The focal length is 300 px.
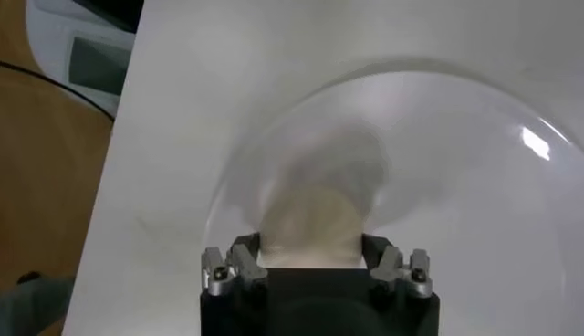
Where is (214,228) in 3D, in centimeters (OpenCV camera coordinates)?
(-6.3, 4.6, 23.3)

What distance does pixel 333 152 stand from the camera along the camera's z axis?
0.24 meters

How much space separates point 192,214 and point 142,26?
0.552 ft

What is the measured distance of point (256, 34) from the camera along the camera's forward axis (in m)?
0.26

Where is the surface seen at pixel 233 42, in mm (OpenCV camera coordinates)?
(-53, -109, 255)

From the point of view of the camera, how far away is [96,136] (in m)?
1.01

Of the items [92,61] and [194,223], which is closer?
[194,223]

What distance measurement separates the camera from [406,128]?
0.23m

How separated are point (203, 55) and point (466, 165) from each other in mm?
236

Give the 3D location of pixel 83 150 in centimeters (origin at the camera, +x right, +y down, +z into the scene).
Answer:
(-72.5, -6.5, 101.4)

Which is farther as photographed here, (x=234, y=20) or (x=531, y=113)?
(x=234, y=20)

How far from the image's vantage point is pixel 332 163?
24.0 centimetres

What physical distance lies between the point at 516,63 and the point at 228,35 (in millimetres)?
243

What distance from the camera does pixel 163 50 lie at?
0.842ft

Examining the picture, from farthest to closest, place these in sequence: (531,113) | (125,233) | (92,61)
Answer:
(92,61) → (125,233) → (531,113)

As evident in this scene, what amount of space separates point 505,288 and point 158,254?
11.22 inches

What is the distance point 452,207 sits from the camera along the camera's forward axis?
23.9cm

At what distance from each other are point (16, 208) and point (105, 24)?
749 millimetres

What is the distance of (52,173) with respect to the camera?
1.02m

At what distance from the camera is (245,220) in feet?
0.78

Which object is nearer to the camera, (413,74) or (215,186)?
(413,74)

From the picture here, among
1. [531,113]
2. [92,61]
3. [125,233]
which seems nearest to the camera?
[531,113]

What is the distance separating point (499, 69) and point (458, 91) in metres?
0.06
